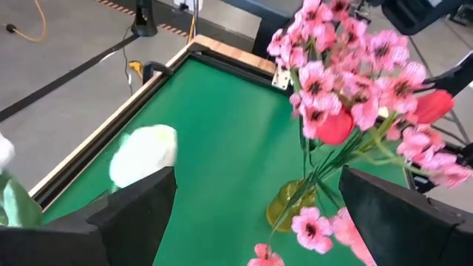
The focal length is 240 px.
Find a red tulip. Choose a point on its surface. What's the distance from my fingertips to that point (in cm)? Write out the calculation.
Where the fingertips would meet: at (260, 177), depth ≈ 11.0 cm
Red tulip: at (436, 103), depth ≈ 27.0 cm
Forward = object depth − fingertip depth = 27.0 − 11.0 = 16.0 cm
Right of the fingertips ≈ 21.5 cm
Down from the fingertips ≈ -5.6 cm
Straight-line distance = √(forward² + right² + down²) = √(16.0² + 21.5² + (-5.6)²) = 27.4 cm
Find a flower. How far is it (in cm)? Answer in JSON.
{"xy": [311, 226], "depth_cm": 20.3}
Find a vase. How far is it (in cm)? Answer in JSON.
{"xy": [306, 202], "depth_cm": 40.4}
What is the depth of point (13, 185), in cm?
13.5
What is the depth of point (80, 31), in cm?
210.5
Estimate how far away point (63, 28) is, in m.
2.08
